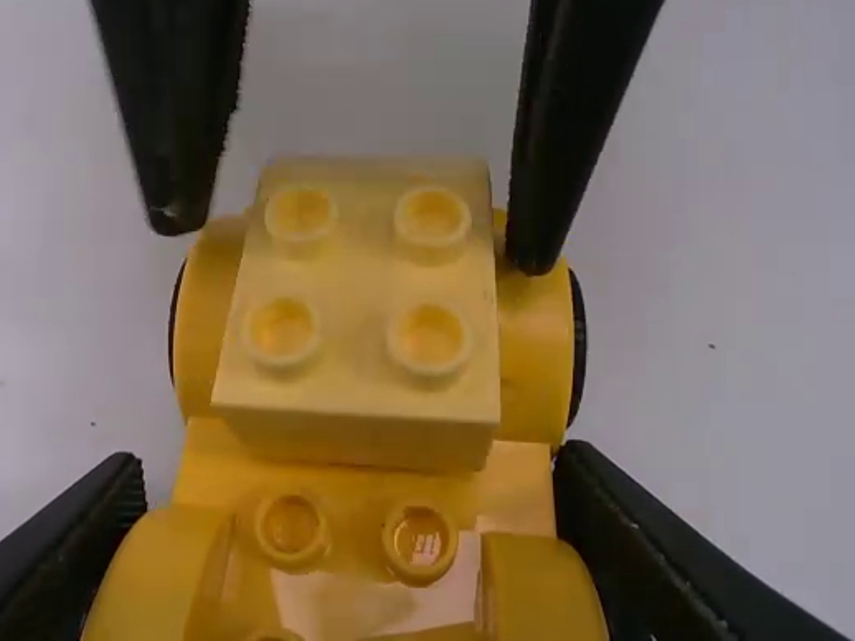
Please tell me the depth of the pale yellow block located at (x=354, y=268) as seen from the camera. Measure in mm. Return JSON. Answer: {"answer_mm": 80}
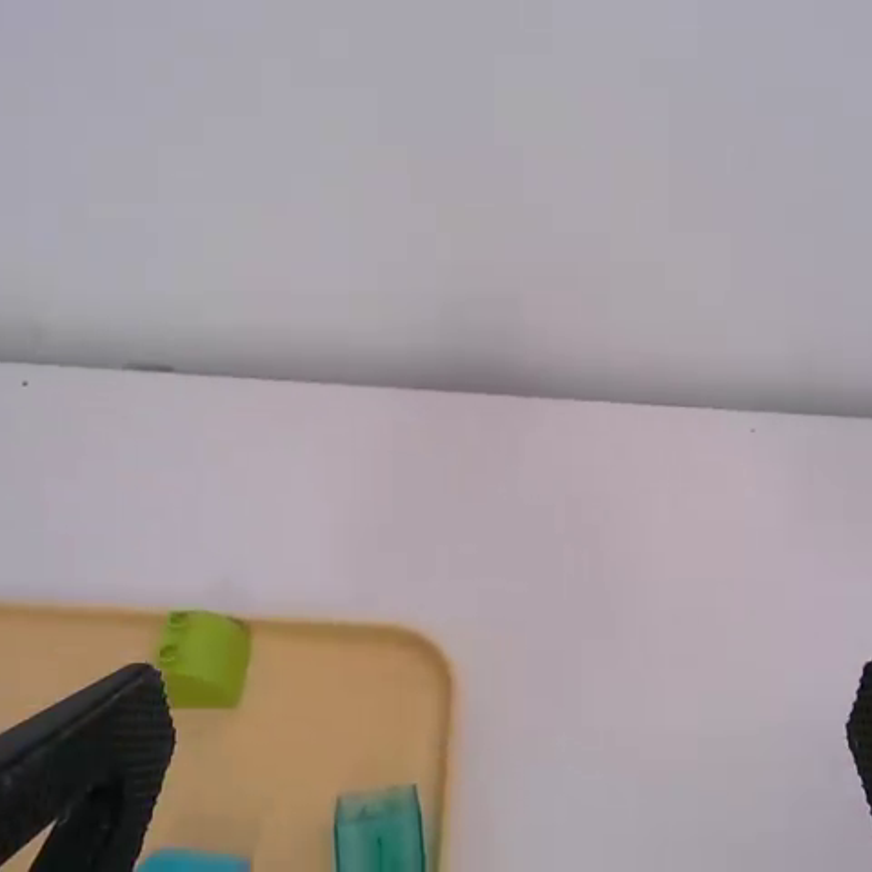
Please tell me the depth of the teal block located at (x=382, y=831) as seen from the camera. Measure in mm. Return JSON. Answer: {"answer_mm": 276}
